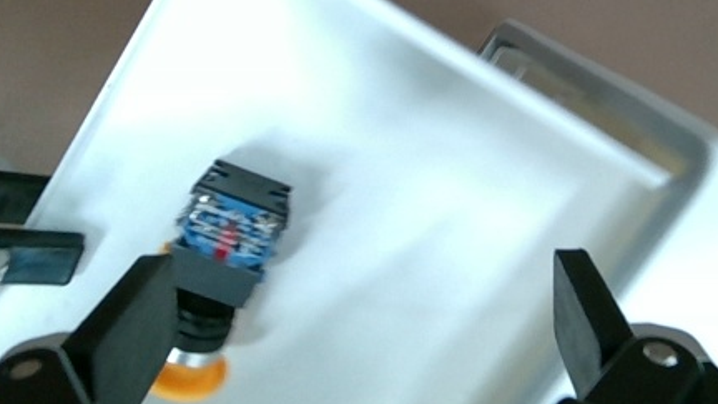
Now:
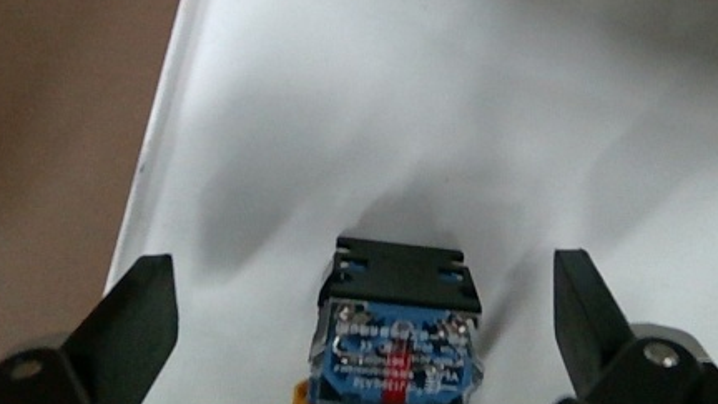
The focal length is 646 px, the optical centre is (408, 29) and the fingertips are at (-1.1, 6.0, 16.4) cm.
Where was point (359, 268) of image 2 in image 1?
[222, 177]
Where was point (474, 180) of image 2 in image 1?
[314, 150]
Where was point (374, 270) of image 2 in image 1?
[231, 180]
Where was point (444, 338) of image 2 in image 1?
[259, 226]
